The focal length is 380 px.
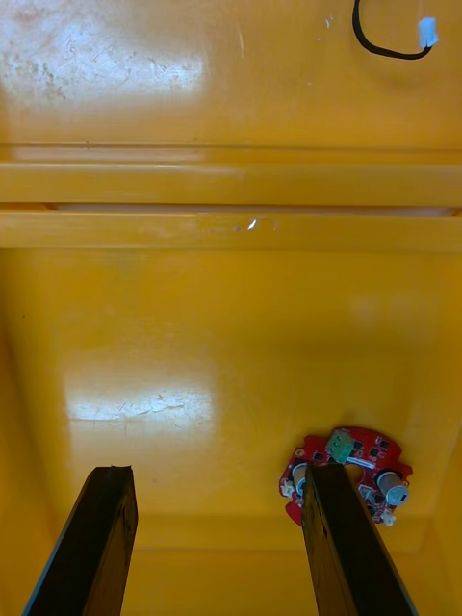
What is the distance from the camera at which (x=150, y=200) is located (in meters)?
0.142

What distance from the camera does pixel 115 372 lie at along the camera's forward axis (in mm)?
245

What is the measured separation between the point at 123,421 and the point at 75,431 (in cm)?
3.7

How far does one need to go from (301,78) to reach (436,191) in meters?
0.090

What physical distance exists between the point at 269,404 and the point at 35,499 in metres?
0.190

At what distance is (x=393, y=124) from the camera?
189 millimetres

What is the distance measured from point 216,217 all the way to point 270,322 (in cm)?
10.3

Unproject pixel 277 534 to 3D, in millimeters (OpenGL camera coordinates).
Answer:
(45, -189, -300)

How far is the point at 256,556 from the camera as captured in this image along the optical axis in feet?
1.008

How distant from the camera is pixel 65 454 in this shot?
0.272 m

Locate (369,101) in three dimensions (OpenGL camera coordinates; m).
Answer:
(0.073, 0.098, -0.185)

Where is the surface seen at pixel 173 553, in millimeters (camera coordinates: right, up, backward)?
(-40, -210, -308)

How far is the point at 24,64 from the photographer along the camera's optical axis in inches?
7.15

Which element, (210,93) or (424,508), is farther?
(424,508)

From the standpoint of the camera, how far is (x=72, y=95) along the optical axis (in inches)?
7.33

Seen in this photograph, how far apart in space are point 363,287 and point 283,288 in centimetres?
4.7

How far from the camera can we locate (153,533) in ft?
0.991

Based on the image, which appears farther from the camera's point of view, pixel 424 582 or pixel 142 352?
pixel 424 582

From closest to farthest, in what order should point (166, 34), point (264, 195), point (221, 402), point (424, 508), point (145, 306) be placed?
point (264, 195)
point (166, 34)
point (145, 306)
point (221, 402)
point (424, 508)

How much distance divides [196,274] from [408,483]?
21.4cm

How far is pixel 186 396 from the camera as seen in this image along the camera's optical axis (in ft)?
0.822

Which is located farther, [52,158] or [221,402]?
[221,402]

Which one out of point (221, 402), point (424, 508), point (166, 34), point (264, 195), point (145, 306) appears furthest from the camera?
point (424, 508)
